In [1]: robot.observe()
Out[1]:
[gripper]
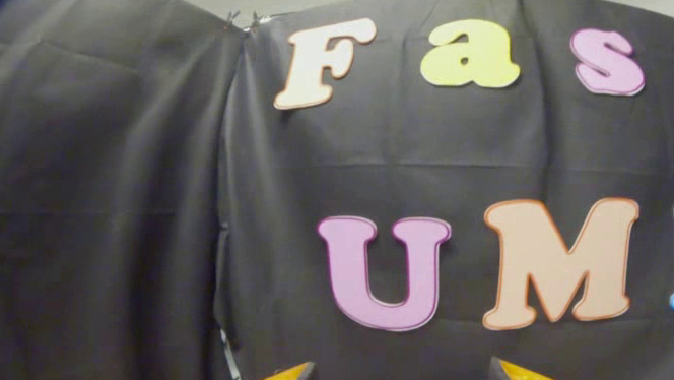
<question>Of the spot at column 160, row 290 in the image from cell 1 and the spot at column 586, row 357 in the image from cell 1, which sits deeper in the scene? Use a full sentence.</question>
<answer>In terms of distance to the camera, between the spot at column 160, row 290 in the image from cell 1 and the spot at column 586, row 357 in the image from cell 1 the larger belongs to the spot at column 160, row 290 in the image from cell 1.</answer>
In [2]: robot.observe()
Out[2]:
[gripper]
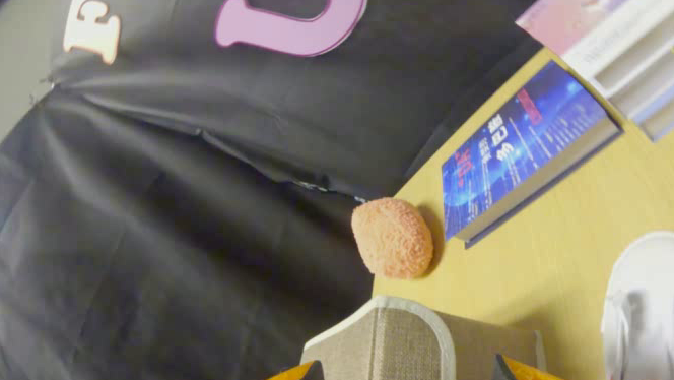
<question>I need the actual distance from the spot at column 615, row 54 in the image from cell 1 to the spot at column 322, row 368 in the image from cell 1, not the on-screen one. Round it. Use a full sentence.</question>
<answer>The distance separating the spot at column 615, row 54 in the image from cell 1 and the spot at column 322, row 368 in the image from cell 1 is roughly 49 inches.</answer>
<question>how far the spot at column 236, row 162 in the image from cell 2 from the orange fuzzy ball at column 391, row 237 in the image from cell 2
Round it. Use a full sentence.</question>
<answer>In the real scene, the spot at column 236, row 162 in the image from cell 2 and the orange fuzzy ball at column 391, row 237 in the image from cell 2 are separated by 23 inches, point to point.</answer>
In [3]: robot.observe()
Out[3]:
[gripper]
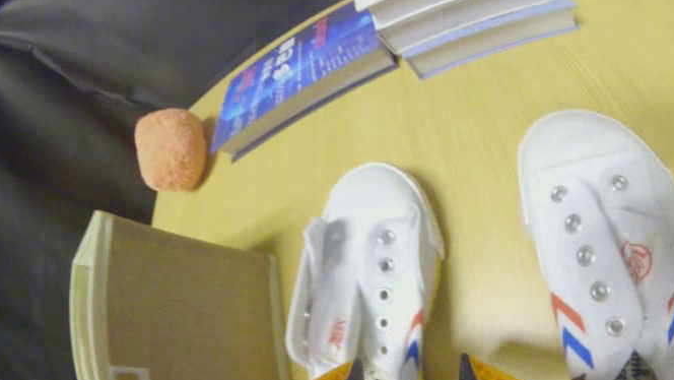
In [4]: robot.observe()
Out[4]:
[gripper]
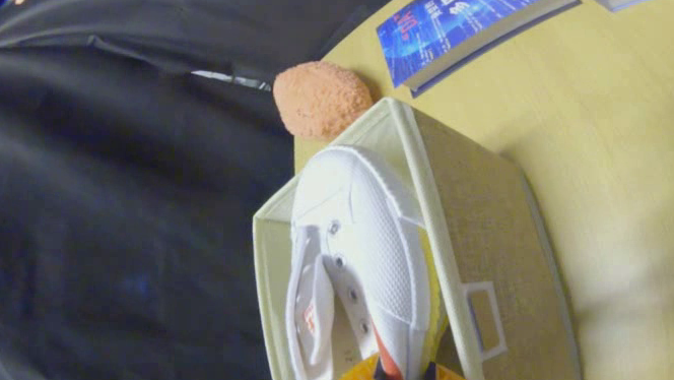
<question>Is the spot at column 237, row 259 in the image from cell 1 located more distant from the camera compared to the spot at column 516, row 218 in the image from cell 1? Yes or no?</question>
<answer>Yes.</answer>
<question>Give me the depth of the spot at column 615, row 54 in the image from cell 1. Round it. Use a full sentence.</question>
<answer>The scene depth at the spot at column 615, row 54 in the image from cell 1 is 23 inches.</answer>
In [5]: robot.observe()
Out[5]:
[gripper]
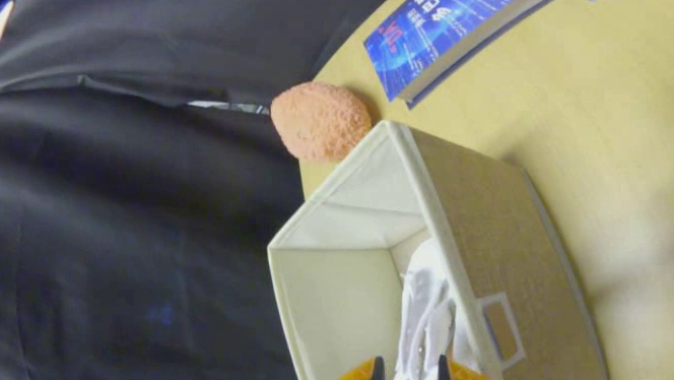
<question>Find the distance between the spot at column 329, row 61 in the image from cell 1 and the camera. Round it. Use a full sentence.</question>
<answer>Seen from the camera, the spot at column 329, row 61 in the image from cell 1 lies at a depth of 36 inches.</answer>
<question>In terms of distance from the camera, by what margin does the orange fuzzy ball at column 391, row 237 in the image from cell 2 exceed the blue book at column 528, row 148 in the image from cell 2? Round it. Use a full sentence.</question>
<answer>The front-to-back separation from the blue book at column 528, row 148 in the image from cell 2 back to the orange fuzzy ball at column 391, row 237 in the image from cell 2 is 6 inches.</answer>
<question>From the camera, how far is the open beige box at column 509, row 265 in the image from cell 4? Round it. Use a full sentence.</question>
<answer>Along the camera's viewing axis, the open beige box at column 509, row 265 in the image from cell 4 is 7 inches out.</answer>
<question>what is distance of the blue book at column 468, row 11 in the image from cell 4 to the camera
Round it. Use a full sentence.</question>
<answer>The scene depth at the blue book at column 468, row 11 in the image from cell 4 is 13 inches.</answer>
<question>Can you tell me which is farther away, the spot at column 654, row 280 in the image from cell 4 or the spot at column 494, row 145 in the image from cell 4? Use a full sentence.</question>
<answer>Comparing the spot at column 494, row 145 in the image from cell 4 and the spot at column 654, row 280 in the image from cell 4, the more distant object is the spot at column 494, row 145 in the image from cell 4.</answer>
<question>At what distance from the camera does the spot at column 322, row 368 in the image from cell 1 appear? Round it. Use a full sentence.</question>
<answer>The camera is separated from the spot at column 322, row 368 in the image from cell 1 by 30 inches.</answer>
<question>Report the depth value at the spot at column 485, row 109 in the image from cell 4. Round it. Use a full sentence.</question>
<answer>Along the camera's viewing axis, the spot at column 485, row 109 in the image from cell 4 is 13 inches out.</answer>
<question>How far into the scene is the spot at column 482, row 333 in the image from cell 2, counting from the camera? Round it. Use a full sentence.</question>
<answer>The scene depth at the spot at column 482, row 333 in the image from cell 2 is 8 inches.</answer>
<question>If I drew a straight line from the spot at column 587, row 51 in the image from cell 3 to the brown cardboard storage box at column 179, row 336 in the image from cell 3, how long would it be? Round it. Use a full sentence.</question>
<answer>A straight line from the spot at column 587, row 51 in the image from cell 3 to the brown cardboard storage box at column 179, row 336 in the image from cell 3 would be 16 inches long.</answer>
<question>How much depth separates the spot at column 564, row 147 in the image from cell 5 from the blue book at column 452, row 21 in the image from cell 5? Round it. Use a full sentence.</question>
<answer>Relative to the spot at column 564, row 147 in the image from cell 5, the blue book at column 452, row 21 in the image from cell 5 is further back by 3 inches.</answer>
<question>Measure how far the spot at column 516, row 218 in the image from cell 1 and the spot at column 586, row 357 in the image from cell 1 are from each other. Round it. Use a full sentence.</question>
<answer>The vector from the spot at column 516, row 218 in the image from cell 1 to the spot at column 586, row 357 in the image from cell 1 has a length of 16 inches.</answer>
